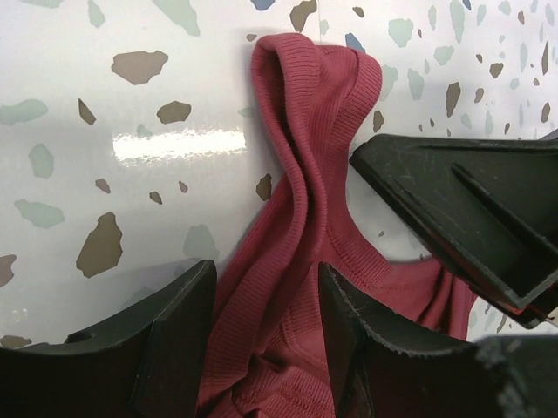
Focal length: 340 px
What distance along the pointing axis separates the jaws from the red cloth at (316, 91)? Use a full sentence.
Looking down the gripper's axis, the fingertips are behind the red cloth at (316, 91) by 0.063 meters.

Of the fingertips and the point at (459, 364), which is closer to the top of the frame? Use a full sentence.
The fingertips are closer to the top edge than the point at (459, 364).

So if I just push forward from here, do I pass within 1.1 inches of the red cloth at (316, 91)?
No

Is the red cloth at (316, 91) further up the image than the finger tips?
Yes.

